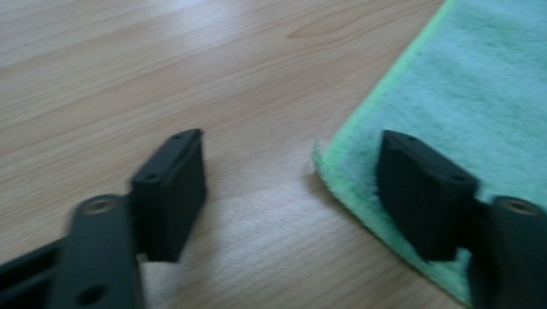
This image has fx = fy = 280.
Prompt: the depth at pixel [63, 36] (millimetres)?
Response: Roughly 138 mm.

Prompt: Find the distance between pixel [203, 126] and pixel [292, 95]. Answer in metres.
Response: It comes to 0.041 m.

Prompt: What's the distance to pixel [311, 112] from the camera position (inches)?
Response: The camera is 4.7 in from pixel [311, 112].

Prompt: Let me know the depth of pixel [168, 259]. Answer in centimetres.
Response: That's 6.9 cm.

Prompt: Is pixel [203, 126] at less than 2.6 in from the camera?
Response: no

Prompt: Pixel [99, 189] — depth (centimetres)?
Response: It's about 10.3 cm away.

